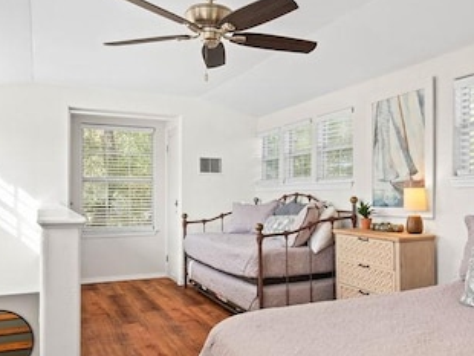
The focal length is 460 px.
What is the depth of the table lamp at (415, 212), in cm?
354.3
